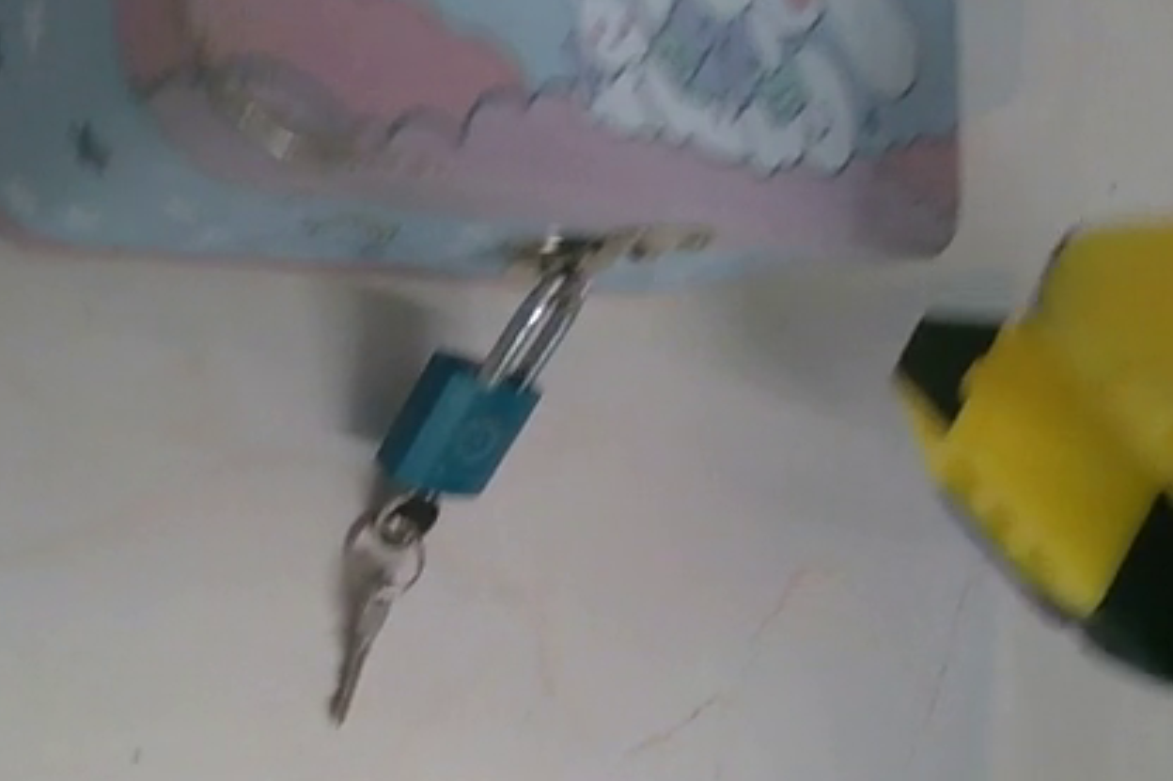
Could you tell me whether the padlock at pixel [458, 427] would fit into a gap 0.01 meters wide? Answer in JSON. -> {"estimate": false}
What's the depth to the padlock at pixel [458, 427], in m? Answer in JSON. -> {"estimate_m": 0.199}
